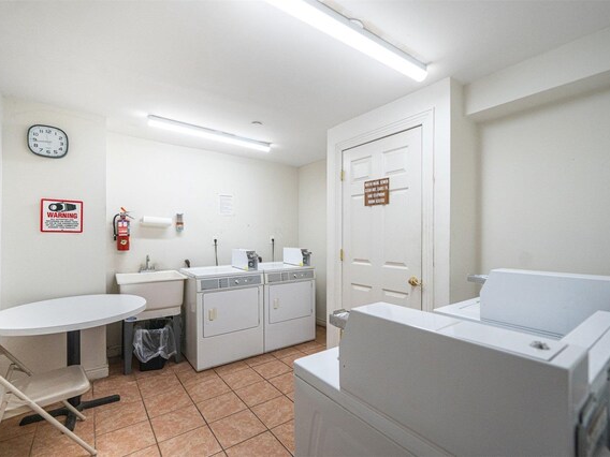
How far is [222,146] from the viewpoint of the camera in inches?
151

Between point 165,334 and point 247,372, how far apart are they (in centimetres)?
95

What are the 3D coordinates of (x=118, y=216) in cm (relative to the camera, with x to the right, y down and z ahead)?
(-213, -14, 337)

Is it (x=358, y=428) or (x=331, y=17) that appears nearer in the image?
(x=358, y=428)

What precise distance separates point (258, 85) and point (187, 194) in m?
2.10

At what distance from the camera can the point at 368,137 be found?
9.03 feet

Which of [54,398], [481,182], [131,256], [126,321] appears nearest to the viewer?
[54,398]

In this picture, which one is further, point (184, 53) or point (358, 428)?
point (184, 53)

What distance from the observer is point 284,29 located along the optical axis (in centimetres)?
166

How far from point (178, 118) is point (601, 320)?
11.1 ft

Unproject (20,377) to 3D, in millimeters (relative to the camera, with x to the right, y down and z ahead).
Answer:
(-2399, 1259, 2526)

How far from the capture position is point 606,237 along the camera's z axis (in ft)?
5.79

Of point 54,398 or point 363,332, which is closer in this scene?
point 363,332

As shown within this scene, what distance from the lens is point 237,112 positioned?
110 inches

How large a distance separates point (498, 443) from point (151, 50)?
2488mm

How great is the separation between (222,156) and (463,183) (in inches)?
126

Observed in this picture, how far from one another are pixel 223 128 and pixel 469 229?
268cm

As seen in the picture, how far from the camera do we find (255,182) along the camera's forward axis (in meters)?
4.49

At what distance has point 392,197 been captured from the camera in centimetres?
253

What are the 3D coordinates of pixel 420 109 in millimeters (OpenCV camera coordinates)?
(953, -977, 2313)

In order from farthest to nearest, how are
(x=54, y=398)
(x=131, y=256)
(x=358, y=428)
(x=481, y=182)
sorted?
1. (x=131, y=256)
2. (x=481, y=182)
3. (x=54, y=398)
4. (x=358, y=428)

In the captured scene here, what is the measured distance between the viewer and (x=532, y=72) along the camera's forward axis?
1.90m

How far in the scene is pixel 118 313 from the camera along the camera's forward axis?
83.2 inches
